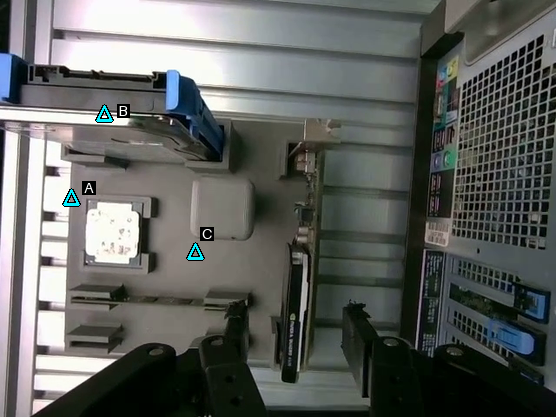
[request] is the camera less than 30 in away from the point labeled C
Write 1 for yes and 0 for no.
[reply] 1
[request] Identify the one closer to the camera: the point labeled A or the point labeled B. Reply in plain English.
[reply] That would be the point labeled B.
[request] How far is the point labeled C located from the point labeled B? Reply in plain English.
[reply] I'd say 7 in.
